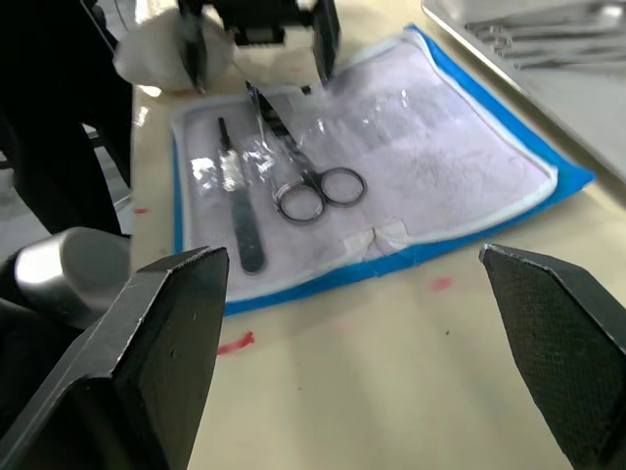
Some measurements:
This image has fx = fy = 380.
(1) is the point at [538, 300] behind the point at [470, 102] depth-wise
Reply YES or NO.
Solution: NO
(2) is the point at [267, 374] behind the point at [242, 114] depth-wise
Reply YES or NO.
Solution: NO
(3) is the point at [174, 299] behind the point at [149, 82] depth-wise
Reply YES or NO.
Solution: NO
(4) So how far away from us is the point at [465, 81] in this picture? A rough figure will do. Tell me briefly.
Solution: Close to 230 mm.
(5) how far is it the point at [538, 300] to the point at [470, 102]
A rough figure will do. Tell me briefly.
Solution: roughly 170 mm
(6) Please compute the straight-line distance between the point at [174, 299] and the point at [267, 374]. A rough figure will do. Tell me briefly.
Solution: Approximately 78 mm.
